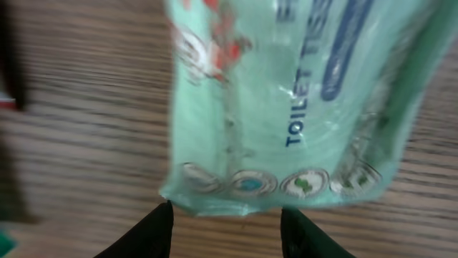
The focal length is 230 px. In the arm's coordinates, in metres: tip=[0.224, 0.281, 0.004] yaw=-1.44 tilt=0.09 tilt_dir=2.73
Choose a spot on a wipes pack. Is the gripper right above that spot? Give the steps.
Wipes pack: pixel (304, 72)
Going straight down, the gripper lands at: (227, 202)
Gap right in the image ≈ 0.024 m
Gap up in the image ≈ 0.056 m
Image right, in the arm's axes = (cos(yaw), sin(yaw)) = (cos(-1.44), sin(-1.44)) = (0.130, -0.991)
Image up, in the arm's axes = (-sin(yaw), cos(yaw)) = (0.991, 0.130)
Move = gap right · image right + gap up · image up = 0.024 · (0.130, -0.991) + 0.056 · (0.991, 0.130) = (0.059, -0.017) m
New position = tip + move = (0.224, 0.281) + (0.059, -0.017) = (0.283, 0.264) m
Length of the move = √(0.059² + (-0.017)²) = 0.061 m
Lined up (within 0.02 m)? 0.061 ≥ 0.02, so no
